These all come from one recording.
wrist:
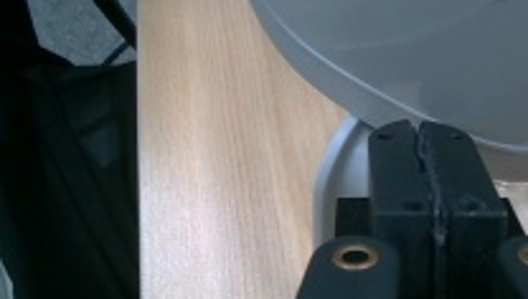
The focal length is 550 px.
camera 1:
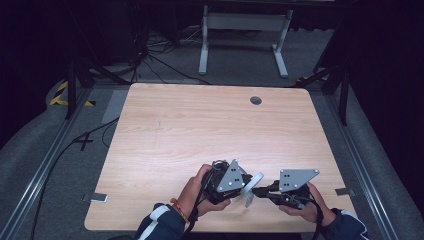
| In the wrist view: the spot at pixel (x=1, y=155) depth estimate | 302 millimeters |
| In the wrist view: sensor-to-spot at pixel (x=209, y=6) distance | 285 millimeters |
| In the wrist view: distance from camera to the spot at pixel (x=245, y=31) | 273 millimeters |
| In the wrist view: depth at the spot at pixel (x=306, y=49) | 155 millimeters |
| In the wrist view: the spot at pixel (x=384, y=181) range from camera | 88 millimeters |
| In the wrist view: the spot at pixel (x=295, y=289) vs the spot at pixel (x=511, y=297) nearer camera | the spot at pixel (x=511, y=297) |
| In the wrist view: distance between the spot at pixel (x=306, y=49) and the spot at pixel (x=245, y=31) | 123 millimeters |
